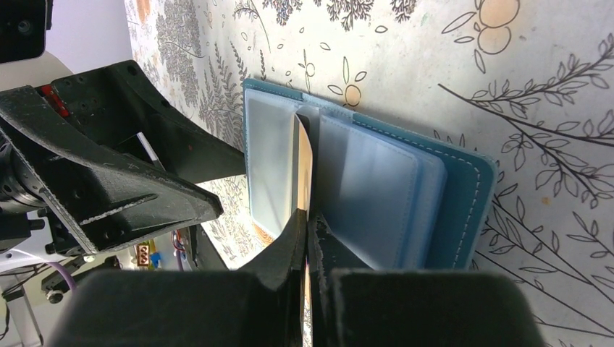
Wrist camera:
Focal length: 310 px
I want to know how far the point at (571, 17) is from the camera.
a. 0.020 m
b. 0.010 m
c. 0.072 m
d. 0.038 m
c
Depth estimate for the point at (200, 93), please.
a. 0.483 m
b. 0.287 m
b
Based on this photo, what's the distance between the point at (442, 186) and the point at (571, 17)?
a. 0.086 m
b. 0.053 m
c. 0.020 m
d. 0.033 m
b
What depth does the camera see the point at (344, 208) at?
a. 0.135 m
b. 0.039 m
c. 0.072 m
d. 0.251 m
a
Camera-to-point at (442, 186) range?
a. 0.102 m
b. 0.220 m
a
what depth is the point at (104, 199) at
a. 0.096 m
b. 0.189 m
c. 0.369 m
b
